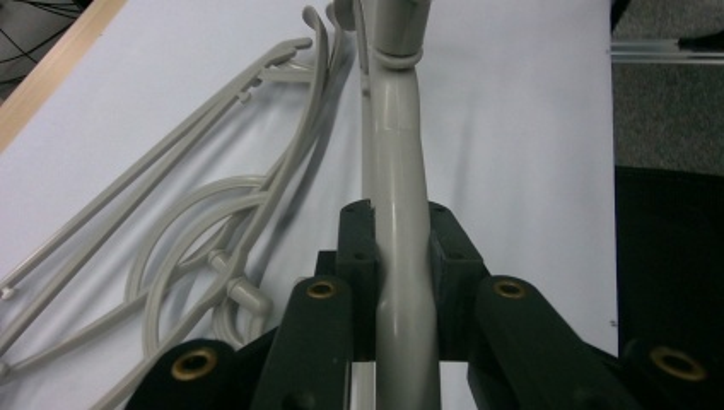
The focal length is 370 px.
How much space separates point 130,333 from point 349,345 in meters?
0.237

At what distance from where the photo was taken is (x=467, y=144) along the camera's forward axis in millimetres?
262

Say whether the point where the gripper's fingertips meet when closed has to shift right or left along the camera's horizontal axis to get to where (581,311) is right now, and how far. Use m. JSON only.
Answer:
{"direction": "right", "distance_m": 0.109}

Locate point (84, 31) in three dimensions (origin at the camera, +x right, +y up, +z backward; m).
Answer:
(-0.345, 0.216, -0.456)

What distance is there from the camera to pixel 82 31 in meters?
0.457

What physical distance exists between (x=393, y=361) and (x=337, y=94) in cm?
26.2

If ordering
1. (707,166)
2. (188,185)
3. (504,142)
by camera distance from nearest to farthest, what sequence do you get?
(504,142), (188,185), (707,166)

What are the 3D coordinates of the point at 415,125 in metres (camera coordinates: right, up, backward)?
(0.014, 0.022, -0.100)

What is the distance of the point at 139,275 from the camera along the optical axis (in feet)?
0.803

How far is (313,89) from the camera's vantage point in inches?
11.00

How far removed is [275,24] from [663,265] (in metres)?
0.368

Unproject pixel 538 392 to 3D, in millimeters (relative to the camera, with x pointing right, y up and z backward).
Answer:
(23, -25, -49)

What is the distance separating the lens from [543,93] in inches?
10.75

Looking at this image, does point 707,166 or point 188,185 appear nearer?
point 188,185

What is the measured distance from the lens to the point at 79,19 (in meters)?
0.472

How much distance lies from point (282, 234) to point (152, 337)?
9.9cm

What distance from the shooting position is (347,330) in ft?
0.200

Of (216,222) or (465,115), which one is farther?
(465,115)

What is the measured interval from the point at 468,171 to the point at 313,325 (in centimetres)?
21.0

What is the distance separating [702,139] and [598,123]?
984 mm

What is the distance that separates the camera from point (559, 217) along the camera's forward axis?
0.742ft

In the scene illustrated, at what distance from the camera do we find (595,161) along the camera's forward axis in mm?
240

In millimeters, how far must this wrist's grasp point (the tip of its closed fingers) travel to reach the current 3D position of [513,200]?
151

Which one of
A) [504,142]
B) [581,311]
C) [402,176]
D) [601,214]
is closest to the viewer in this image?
[402,176]

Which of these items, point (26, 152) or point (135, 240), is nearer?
point (135, 240)

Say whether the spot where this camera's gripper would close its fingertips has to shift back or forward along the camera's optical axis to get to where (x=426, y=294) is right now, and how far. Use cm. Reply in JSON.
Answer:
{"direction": "back", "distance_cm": 3.2}

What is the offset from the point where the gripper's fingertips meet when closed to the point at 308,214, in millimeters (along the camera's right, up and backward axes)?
(-47, 1, -142)
